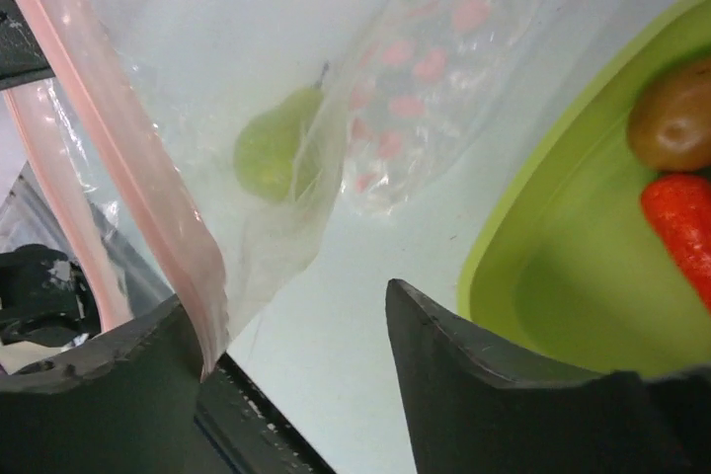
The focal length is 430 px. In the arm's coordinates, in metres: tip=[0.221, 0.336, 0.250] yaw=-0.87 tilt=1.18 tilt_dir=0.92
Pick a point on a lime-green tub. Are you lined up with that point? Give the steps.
Lime-green tub: pixel (559, 297)
Going straight down, the gripper lands at: (433, 318)
Error right in the picture ≈ 0.090 m
Error up in the picture ≈ 0.012 m
Picture right, in the arm's axes = (cos(yaw), sin(yaw)) = (cos(-0.87), sin(-0.87)) = (0.645, -0.764)
Picture up, in the arm's axes = (-sin(yaw), cos(yaw)) = (0.764, 0.645)
Move = error right × picture right + error up × picture up = 0.090 × (0.645, -0.764) + 0.012 × (0.764, 0.645) = (0.067, -0.061) m
Goal = tip + move = (0.221, 0.336) + (0.067, -0.061) = (0.288, 0.275) m
Distance to move = √(0.067² + (-0.061)²) = 0.091 m
Lined up (within 0.02 m)? 0.091 ≥ 0.02, so no
